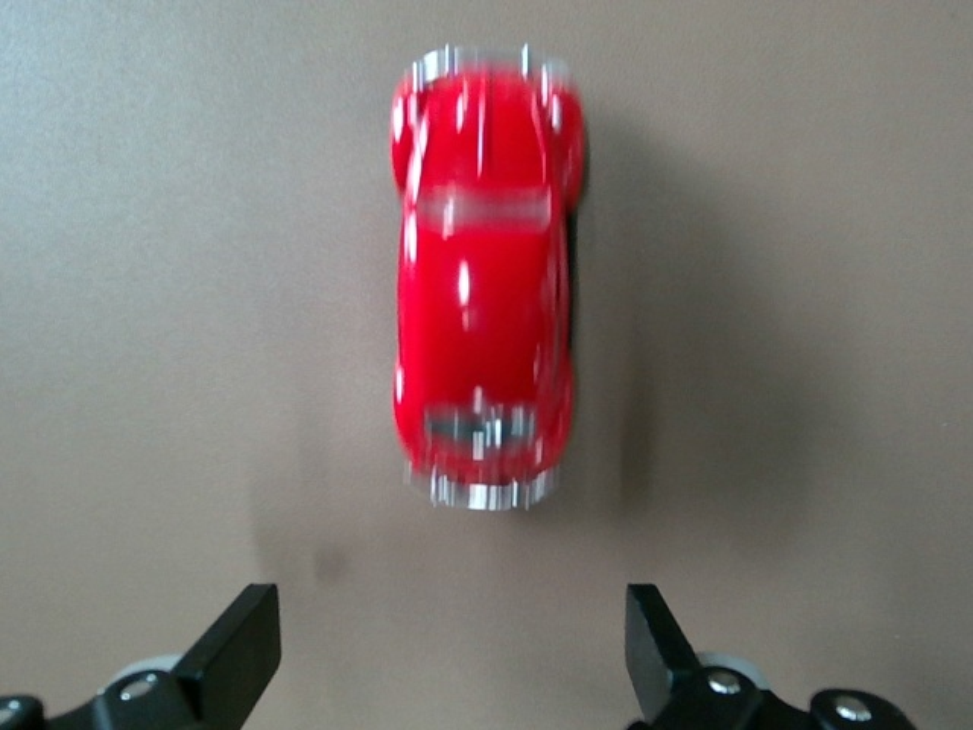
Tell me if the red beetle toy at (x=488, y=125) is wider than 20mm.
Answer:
yes
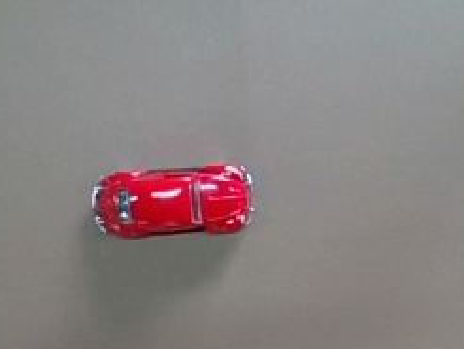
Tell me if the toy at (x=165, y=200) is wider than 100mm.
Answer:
no
